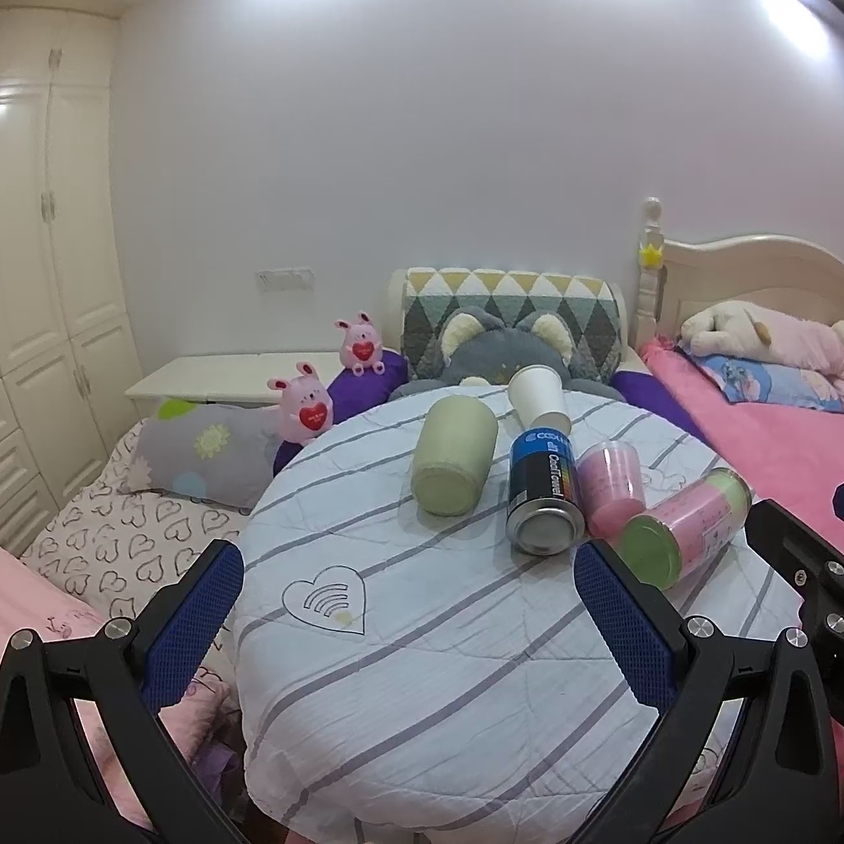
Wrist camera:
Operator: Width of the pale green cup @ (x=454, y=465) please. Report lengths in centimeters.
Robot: The width across the pale green cup @ (x=454, y=465) works out to 7.0 cm.
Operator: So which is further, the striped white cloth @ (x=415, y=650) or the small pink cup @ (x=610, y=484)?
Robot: For the striped white cloth @ (x=415, y=650) versus the small pink cup @ (x=610, y=484), the deeper object is the small pink cup.
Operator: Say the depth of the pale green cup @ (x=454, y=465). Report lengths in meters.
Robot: The depth of the pale green cup @ (x=454, y=465) is 0.335 m.
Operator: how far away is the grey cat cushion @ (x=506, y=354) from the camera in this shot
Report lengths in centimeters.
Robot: The camera is separated from the grey cat cushion @ (x=506, y=354) by 99.7 cm.
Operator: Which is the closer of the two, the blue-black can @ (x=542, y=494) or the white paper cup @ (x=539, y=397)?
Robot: Comparing the blue-black can @ (x=542, y=494) and the white paper cup @ (x=539, y=397), the smaller distance from the camera belongs to the blue-black can.
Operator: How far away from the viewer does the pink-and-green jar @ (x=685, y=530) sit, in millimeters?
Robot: The pink-and-green jar @ (x=685, y=530) sits 232 mm from the camera.
